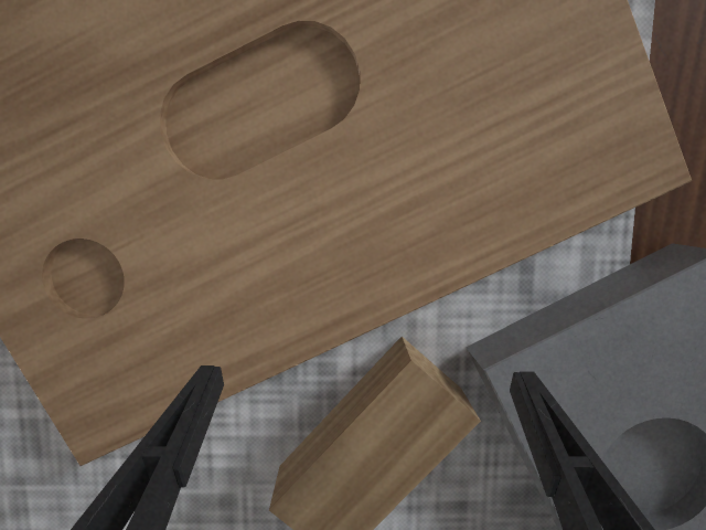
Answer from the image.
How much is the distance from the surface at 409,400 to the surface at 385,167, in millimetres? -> 71
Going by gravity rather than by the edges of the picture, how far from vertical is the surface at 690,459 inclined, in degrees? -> 90
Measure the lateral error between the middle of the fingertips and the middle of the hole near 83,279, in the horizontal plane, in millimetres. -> 89
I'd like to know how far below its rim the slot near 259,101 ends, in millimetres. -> 5
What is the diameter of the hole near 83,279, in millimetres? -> 26
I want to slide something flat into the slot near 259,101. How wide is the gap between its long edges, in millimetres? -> 32
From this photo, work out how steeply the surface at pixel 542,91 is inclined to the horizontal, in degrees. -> 0
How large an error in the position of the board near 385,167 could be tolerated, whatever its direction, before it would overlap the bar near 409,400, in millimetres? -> 9
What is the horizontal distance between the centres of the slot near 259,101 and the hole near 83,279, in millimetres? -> 78
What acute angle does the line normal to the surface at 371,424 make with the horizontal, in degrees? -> 90
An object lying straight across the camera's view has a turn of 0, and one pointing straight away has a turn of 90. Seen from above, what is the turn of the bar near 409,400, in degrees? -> 48
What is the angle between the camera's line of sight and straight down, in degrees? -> 9
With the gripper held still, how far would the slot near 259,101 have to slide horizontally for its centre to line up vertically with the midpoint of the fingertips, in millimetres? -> 77
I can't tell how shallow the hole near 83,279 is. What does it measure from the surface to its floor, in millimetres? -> 5
